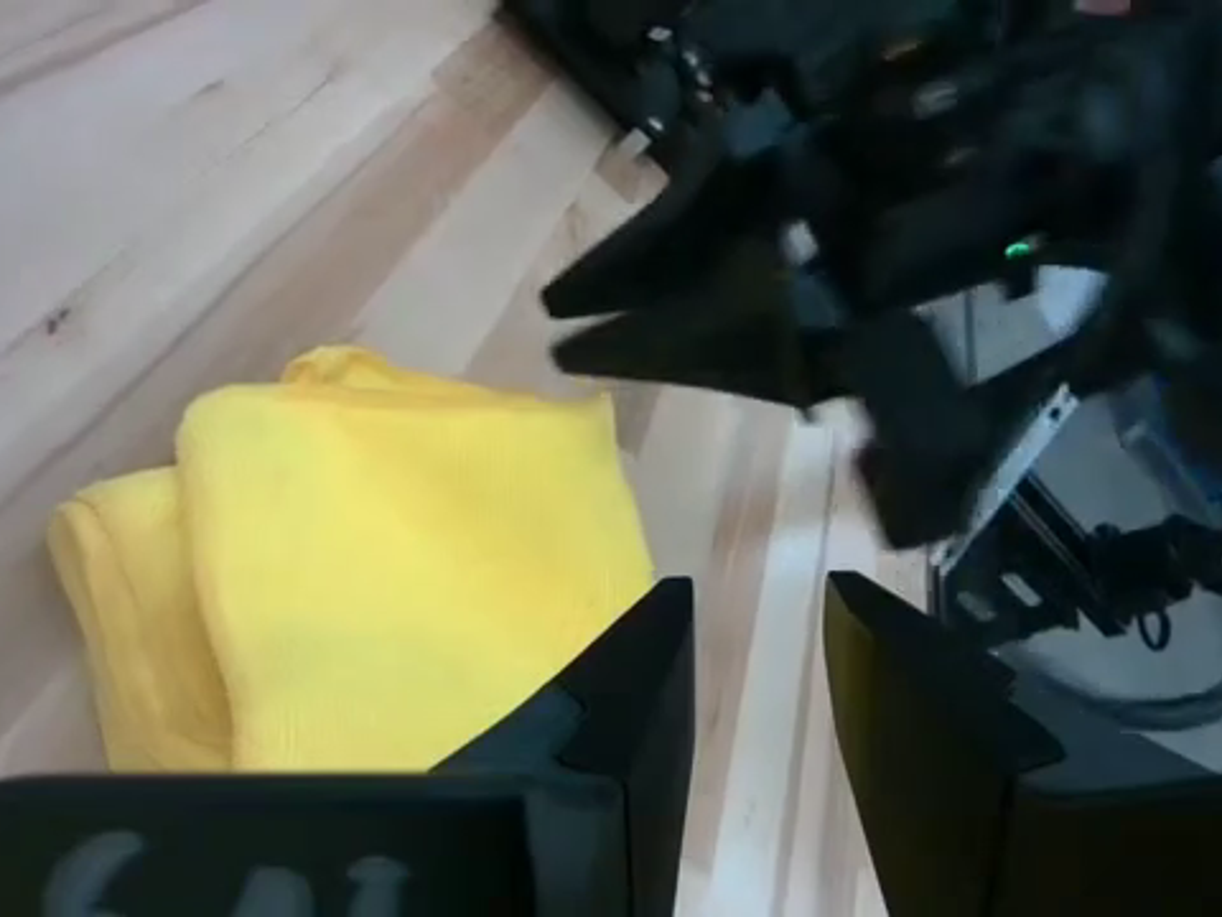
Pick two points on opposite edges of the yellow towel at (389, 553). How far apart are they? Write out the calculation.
True size: about 17.1 cm
Endpoints: (86, 639), (628, 487)
Size in pixels = sqrt((628 - 86)^2 + (639 - 487)^2) = 563 px
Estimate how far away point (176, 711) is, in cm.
19.4
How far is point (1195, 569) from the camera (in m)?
0.679
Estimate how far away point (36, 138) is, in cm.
24.3
